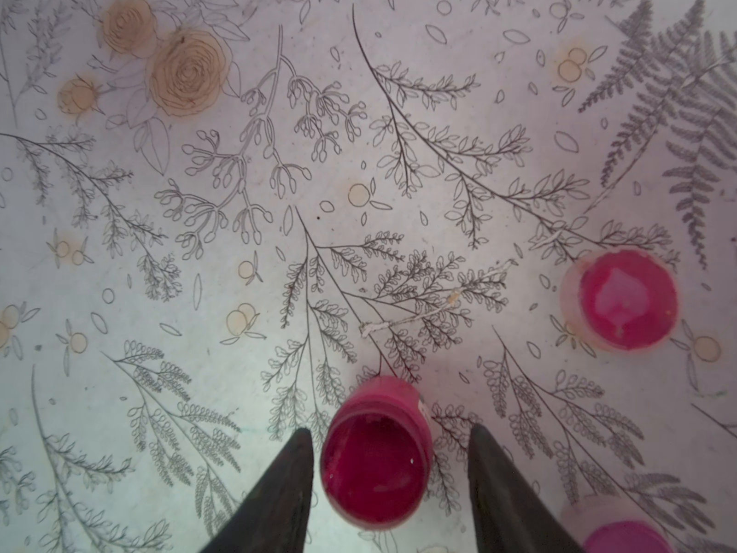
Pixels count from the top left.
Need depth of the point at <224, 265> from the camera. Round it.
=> I'd estimate 5 inches.
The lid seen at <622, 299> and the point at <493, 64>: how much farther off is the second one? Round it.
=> Around 1 inch, I think.
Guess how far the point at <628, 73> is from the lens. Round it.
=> Close to 4 inches.
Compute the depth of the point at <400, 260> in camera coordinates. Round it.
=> Looks like 5 inches.
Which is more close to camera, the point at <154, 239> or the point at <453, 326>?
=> The point at <453, 326>, by the look of it.
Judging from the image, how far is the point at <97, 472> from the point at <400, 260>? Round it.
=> It's about 6 inches.
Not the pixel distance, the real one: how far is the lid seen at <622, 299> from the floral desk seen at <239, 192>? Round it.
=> ~6 inches
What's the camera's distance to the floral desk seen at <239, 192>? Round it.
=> I'd estimate 5 inches.
